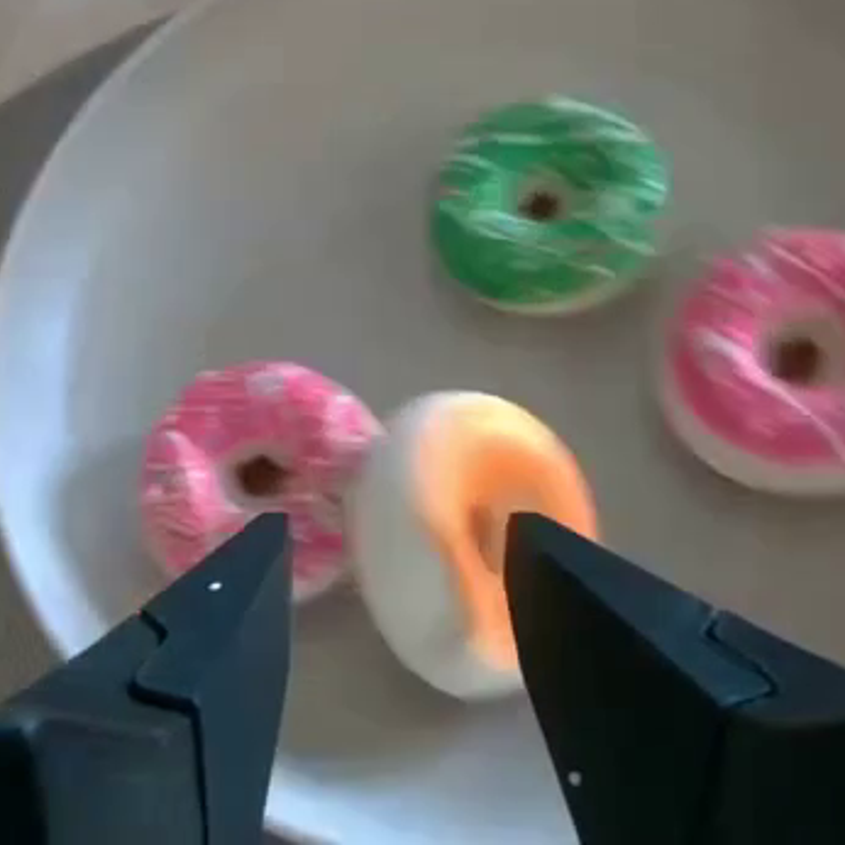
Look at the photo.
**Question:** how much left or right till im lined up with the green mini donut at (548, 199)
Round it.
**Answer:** I'd say 4 centimetres right.

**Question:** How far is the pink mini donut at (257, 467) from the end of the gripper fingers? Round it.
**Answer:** My estimate: 5 centimetres.

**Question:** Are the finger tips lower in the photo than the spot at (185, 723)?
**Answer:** No.

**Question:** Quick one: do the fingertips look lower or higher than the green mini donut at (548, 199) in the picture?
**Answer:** The fingertips are lower in the picture.

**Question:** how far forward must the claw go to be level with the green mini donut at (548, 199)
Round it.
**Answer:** Roughly 8 centimetres ahead of the tips.

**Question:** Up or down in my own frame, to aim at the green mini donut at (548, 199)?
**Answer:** Up from the camera's view.

